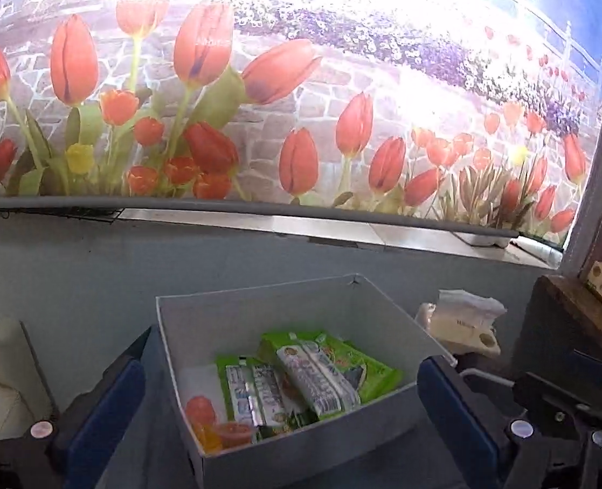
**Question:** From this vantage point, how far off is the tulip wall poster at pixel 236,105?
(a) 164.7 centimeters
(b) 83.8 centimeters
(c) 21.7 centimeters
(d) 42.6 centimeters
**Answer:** (d)

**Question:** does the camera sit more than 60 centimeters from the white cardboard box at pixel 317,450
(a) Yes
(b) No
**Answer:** (b)

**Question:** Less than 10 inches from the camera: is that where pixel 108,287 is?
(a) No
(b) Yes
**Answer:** (a)

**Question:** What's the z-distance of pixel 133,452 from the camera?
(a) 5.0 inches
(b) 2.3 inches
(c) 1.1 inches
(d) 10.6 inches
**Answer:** (d)

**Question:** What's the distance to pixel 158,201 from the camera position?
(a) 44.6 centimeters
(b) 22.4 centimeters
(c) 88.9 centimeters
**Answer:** (a)

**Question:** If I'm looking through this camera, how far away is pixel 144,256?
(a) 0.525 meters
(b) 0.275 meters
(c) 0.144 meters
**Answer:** (a)

